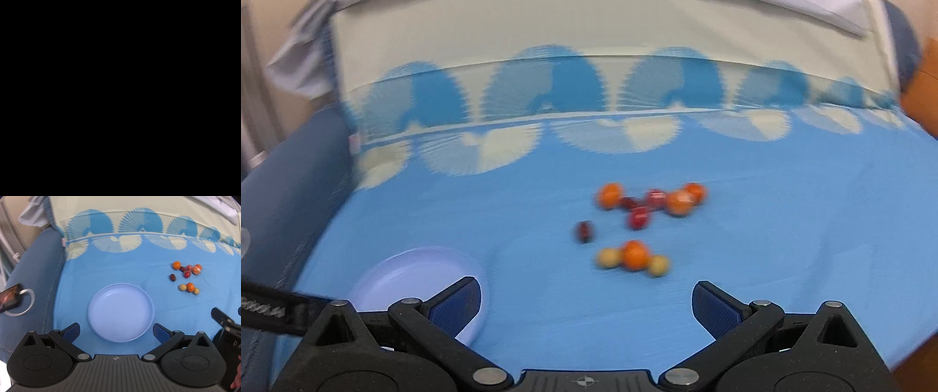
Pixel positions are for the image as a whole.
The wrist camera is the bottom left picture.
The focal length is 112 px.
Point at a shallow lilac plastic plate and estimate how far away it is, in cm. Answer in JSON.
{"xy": [120, 310], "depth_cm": 35.8}
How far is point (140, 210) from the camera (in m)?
0.479
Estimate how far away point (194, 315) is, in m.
0.326
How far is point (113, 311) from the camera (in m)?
0.358
